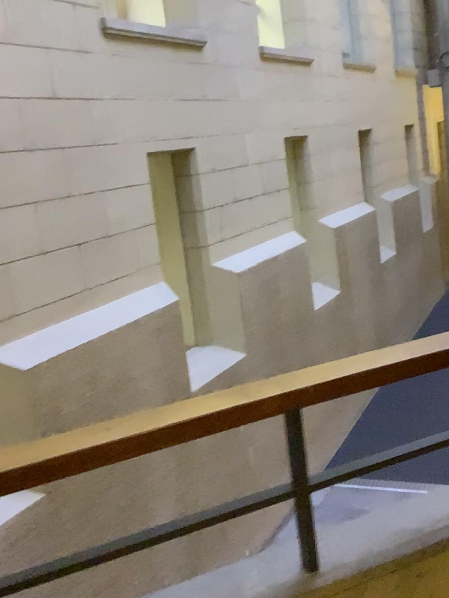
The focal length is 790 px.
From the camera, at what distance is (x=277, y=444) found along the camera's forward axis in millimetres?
1734

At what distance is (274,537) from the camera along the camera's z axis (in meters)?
1.86

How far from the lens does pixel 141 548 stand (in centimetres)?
167

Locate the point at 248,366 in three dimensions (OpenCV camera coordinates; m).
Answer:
(0.06, 0.16, 1.84)

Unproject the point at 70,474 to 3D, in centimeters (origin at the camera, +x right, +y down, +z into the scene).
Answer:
(-29, 33, 153)

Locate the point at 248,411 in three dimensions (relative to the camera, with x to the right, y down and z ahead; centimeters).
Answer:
(5, 23, 165)

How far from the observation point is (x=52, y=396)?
162cm

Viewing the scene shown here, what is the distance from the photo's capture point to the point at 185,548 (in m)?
1.78

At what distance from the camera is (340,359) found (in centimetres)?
182

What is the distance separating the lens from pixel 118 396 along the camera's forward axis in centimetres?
168

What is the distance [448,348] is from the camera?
1849 millimetres

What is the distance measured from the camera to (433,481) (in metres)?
2.03
